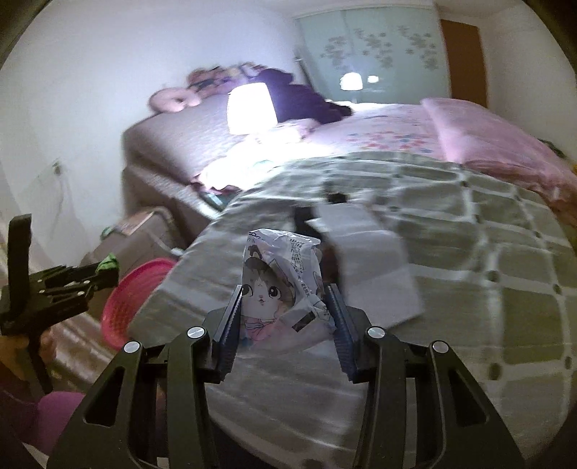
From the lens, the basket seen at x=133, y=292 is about 38.9 centimeters away.
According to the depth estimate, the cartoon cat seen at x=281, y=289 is 10.4 centimeters from the camera.
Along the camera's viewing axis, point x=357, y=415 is 11.1 centimeters out.
